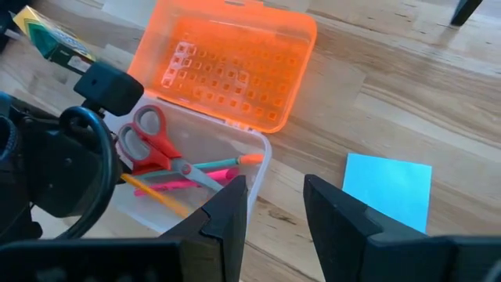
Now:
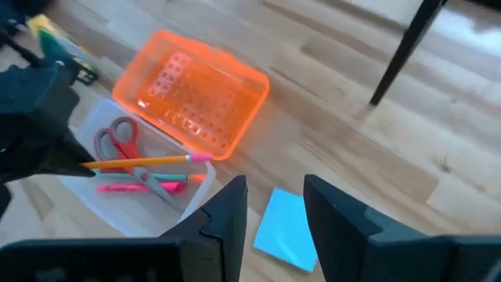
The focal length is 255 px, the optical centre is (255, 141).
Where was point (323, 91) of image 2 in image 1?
[383, 23]
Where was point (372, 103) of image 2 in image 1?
[455, 23]
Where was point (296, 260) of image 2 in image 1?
hidden
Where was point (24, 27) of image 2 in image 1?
[14, 32]
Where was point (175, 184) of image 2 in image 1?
[225, 171]
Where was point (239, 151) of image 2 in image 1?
[294, 118]
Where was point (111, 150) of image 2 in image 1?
[140, 147]
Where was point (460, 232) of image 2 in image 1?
out of view
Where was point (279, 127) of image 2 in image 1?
[337, 78]
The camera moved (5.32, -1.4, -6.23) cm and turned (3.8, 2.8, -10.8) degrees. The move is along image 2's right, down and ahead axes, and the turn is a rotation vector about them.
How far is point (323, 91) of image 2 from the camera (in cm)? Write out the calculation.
Same point in image 1: (383, 23)
Lens distortion: small
Without the rotation = (383, 23) rotated by (-3.8, -2.8, 10.8) degrees = (382, 69)
Disparity in x = 382 − 323 = 59 px
Pixels from centre = 382 − 255 = 127 px
Depth = (focal length × move right − pixels from centre × move ahead) ÷ disparity = (255 × 5.32 − 127 × (-6.23)) ÷ 59 = (1356.6 − (-791.21)) ÷ 59 = 2147.81 ÷ 59 = 36.4 cm
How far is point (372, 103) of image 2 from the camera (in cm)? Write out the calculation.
Same point in image 1: (455, 23)
Lens distortion: small
Without the rotation = (455, 23) rotated by (-3.8, -2.8, 10.8) degrees = (447, 82)
Disparity in x = 447 − 372 = 75 px
Pixels from centre = 447 − 255 = 192 px
Depth = (focal length × move right − pixels from centre × move ahead) ÷ disparity = (255 × 5.32 − 192 × (-6.23)) ÷ 75 = (1356.6 − (-1196.16)) ÷ 75 = 2552.76 ÷ 75 = 34.0 cm
